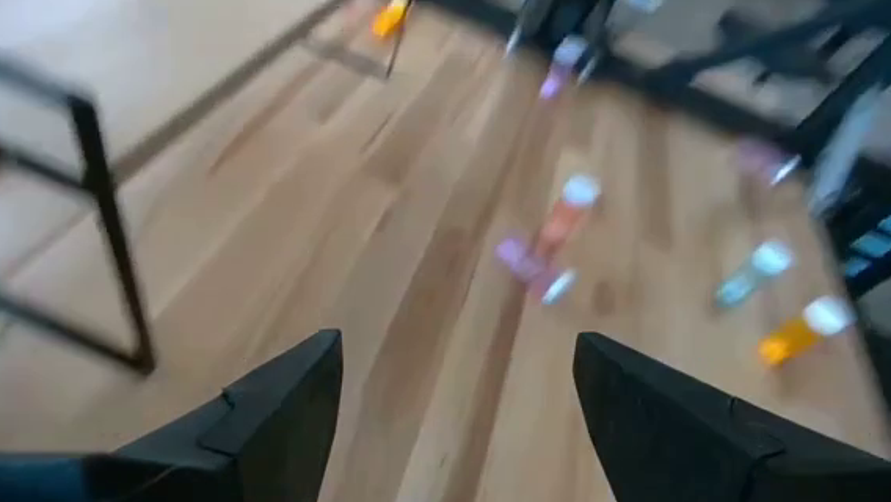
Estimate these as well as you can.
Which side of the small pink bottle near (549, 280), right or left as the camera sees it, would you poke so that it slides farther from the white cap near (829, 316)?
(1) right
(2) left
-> (1) right
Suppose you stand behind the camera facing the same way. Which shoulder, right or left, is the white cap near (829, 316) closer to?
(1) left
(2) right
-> (2) right
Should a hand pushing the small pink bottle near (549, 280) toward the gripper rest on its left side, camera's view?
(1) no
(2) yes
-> (1) no
